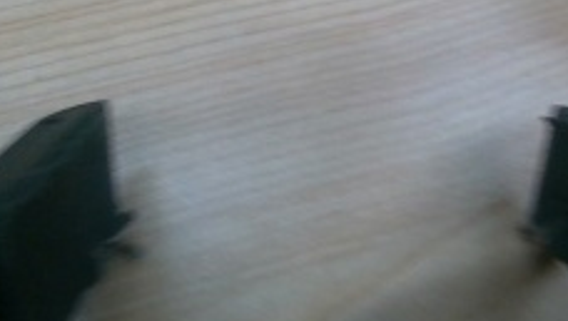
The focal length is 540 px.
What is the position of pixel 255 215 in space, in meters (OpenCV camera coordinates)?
(-0.005, 0.010, 0.102)

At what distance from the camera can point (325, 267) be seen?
9.9 cm

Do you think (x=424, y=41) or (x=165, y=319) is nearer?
(x=165, y=319)

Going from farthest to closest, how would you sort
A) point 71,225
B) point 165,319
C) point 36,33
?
1. point 36,33
2. point 165,319
3. point 71,225

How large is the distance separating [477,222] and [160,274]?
0.193 ft

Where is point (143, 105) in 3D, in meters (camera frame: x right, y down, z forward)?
(-0.029, -0.011, 0.110)

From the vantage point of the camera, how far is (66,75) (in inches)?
4.42

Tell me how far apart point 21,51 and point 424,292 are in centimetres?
9.5

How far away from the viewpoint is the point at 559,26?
12.0 centimetres

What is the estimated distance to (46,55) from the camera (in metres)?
0.114

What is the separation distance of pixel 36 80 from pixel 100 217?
0.045 metres

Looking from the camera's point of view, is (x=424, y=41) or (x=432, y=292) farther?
(x=424, y=41)

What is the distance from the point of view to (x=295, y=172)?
10.5 cm

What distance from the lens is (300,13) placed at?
120 millimetres

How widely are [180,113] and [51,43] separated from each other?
34 mm

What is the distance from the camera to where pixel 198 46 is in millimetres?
116

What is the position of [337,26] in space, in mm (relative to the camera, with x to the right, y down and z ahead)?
(12, -30, 118)

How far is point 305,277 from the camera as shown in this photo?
0.321ft

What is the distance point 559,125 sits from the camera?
83 millimetres

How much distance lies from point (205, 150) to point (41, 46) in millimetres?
44

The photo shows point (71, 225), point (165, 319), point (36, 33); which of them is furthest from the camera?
point (36, 33)

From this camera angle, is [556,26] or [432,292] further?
[556,26]

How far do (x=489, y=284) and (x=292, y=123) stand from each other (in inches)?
1.85
